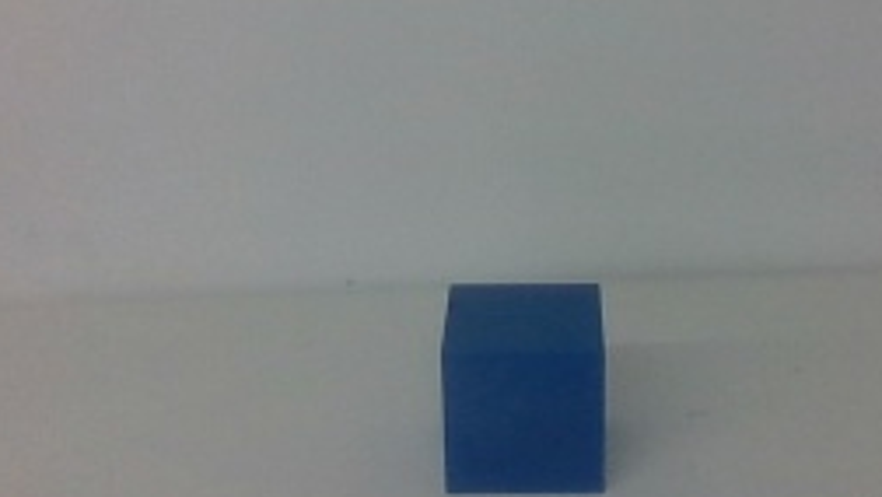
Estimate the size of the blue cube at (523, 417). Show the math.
Actual size ≈ 7.0 cm
Endpoints: (523, 285), (523, 491)
Size in the image = 491 - 285 = 206 px
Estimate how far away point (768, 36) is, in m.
0.609
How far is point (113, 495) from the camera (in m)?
0.515
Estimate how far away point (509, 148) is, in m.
0.625
